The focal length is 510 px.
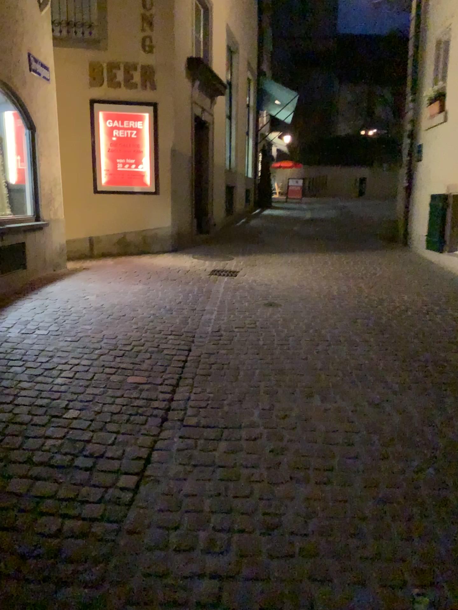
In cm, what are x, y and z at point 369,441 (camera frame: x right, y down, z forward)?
(70, 71, 250)

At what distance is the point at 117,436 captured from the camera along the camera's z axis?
2.53 metres

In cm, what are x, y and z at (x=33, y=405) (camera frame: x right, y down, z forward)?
(-107, 59, 277)

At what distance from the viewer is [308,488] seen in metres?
2.14

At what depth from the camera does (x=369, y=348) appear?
3.85 metres

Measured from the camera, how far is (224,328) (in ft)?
14.2

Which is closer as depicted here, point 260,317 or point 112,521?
point 112,521

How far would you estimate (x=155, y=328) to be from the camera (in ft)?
13.8

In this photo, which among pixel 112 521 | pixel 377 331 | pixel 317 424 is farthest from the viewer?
pixel 377 331

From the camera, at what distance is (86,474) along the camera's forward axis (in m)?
2.20

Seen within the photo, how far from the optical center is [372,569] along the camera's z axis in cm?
169

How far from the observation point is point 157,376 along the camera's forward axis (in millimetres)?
3287

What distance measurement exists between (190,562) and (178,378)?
1598 mm

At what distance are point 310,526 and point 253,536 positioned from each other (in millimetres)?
223

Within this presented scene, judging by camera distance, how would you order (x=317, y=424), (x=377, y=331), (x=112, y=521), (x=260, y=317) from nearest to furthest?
(x=112, y=521) → (x=317, y=424) → (x=377, y=331) → (x=260, y=317)

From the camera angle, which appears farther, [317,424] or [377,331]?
[377,331]

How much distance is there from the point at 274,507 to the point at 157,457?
0.63 m

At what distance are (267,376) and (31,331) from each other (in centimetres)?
192

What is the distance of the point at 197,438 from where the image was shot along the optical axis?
255 centimetres

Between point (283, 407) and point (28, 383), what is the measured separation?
1.53 meters

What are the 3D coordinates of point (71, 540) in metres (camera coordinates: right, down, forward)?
(-0.56, 0.87, 1.81)

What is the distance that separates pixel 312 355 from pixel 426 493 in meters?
1.69
